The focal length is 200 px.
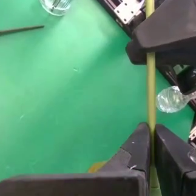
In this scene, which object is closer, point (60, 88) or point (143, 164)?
point (143, 164)

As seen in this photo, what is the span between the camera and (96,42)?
512 mm

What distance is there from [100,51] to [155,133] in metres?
0.442

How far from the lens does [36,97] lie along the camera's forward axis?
39.5cm

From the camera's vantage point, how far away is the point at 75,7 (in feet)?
1.666

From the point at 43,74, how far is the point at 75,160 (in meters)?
0.181

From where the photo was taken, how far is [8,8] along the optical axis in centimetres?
41.8

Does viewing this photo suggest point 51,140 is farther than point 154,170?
Yes

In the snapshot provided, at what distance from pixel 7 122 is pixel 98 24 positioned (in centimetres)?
33.2

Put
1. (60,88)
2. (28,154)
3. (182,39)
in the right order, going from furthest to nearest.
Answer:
(60,88), (28,154), (182,39)

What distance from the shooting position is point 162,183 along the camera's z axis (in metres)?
0.081

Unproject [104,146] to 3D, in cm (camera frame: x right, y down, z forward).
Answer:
(1.6, 10.7, 43.9)

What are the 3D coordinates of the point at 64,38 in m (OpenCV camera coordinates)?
(-0.074, -0.134, 0.464)

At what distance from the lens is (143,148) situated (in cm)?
7.2

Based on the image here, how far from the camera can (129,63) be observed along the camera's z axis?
55.6cm

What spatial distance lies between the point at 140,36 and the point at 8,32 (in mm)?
374

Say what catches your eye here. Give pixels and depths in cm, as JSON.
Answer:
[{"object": "green stem", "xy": [150, 113], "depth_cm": 9.6}]

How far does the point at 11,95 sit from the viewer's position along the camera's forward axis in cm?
37.5
